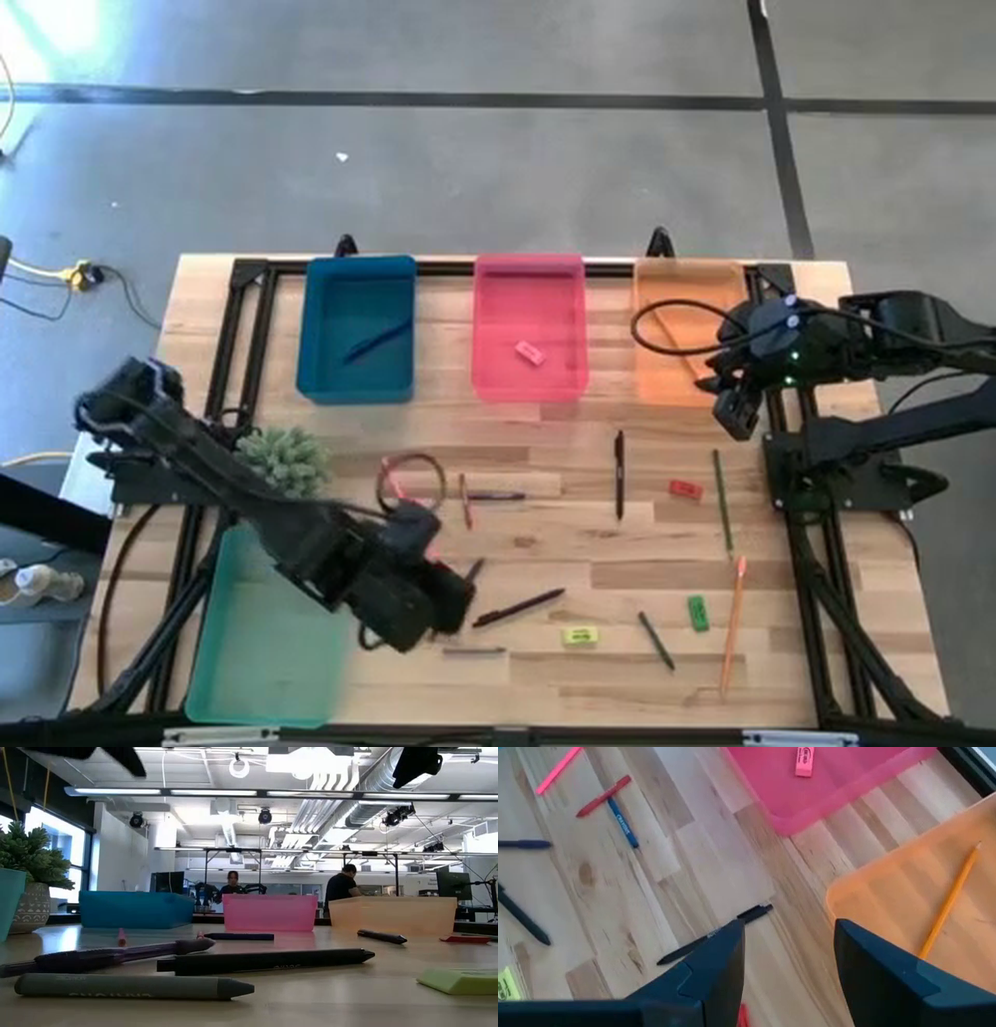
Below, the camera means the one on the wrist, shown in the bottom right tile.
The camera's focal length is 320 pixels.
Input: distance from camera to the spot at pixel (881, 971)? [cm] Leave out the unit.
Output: 7.2
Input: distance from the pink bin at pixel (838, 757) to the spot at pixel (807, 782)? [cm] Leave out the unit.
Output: 5.5
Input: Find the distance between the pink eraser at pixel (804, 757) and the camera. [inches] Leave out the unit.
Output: 16.3
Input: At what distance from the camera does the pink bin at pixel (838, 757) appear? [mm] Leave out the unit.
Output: 417
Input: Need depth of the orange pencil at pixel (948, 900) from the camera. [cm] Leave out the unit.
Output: 35.0
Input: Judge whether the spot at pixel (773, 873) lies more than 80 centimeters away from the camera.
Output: Nope.
